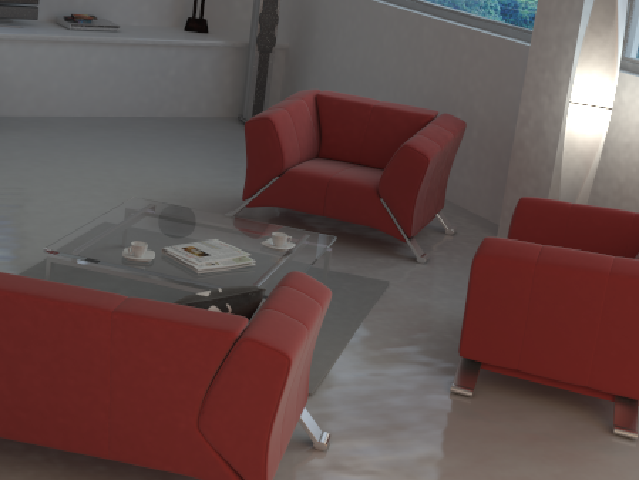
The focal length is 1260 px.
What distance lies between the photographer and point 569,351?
550 cm

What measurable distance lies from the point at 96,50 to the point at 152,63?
50cm

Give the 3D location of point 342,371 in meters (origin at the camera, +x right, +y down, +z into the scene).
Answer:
(0.10, 0.59, 5.70)

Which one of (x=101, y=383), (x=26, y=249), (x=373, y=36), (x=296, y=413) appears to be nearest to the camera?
(x=101, y=383)

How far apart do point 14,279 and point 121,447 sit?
0.67 meters

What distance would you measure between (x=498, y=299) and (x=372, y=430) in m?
0.86

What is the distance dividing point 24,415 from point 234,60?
21.6ft

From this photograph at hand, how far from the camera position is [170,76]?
33.6ft

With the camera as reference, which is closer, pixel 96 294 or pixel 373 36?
pixel 96 294

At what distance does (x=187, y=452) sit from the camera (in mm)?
4200

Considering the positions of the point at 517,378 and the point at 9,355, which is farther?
the point at 517,378

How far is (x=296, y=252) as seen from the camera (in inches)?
248

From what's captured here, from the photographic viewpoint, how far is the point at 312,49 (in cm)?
1033

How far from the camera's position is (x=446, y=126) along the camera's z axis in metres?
7.78

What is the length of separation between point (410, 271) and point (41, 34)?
392cm

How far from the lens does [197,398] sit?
13.4 ft

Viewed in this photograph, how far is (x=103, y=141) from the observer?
30.3ft

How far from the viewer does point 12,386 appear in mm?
4211

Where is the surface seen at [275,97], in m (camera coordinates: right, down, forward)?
(-0.38, -1.22, 10.81)

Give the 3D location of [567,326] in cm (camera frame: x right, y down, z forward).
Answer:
(106, 37, 548)

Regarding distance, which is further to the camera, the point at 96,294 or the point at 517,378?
the point at 517,378

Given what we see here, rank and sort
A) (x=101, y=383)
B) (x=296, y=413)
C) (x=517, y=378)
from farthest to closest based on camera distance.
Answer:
(x=517, y=378)
(x=296, y=413)
(x=101, y=383)

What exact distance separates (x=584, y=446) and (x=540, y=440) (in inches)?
7.2
